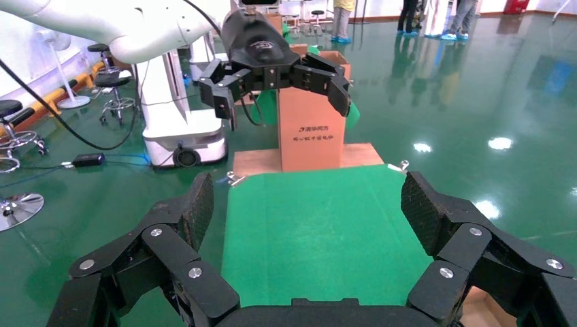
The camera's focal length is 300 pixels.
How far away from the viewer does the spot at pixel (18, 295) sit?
Approximately 1499 mm
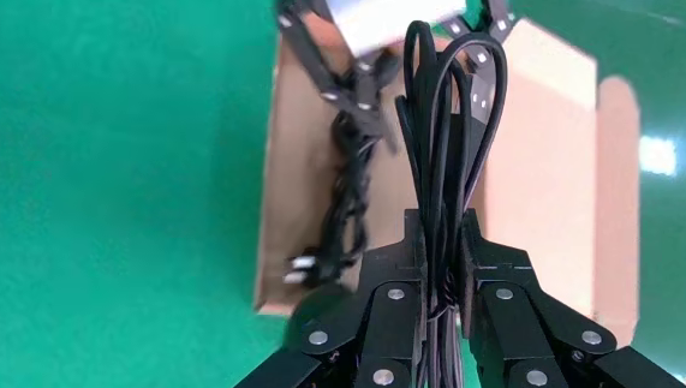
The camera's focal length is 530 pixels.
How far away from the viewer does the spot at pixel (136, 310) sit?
Approximately 417 mm
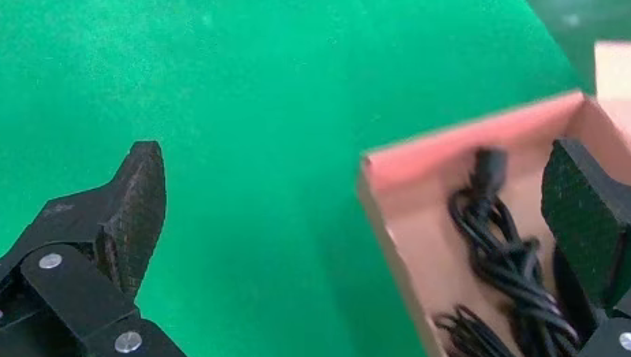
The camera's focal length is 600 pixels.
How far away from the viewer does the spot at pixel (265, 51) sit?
Approximately 524 mm
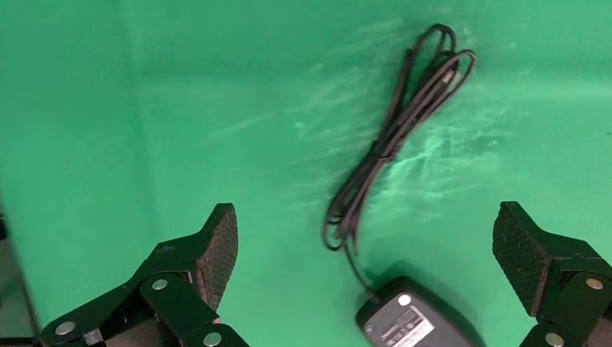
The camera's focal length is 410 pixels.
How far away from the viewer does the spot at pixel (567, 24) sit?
Approximately 238 mm
